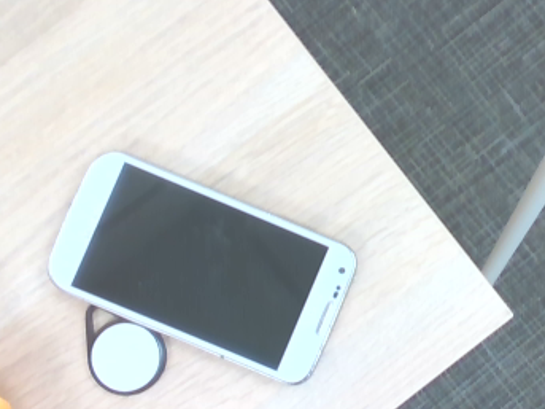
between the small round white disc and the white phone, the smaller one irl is the small round white disc.
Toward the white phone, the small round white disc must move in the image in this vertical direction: up.
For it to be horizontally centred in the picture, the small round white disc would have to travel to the right.
